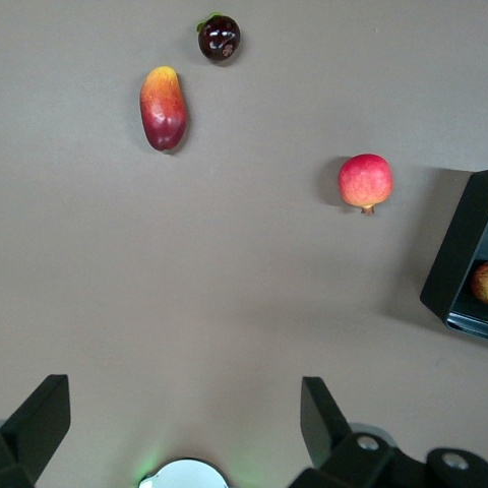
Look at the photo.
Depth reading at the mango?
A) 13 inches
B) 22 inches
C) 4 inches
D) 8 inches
B

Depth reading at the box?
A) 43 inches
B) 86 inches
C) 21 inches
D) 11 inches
C

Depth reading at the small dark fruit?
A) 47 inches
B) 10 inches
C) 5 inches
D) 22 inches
D

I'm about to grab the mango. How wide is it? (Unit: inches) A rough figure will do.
3 inches.

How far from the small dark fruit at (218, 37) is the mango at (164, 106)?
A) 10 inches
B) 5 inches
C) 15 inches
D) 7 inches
B

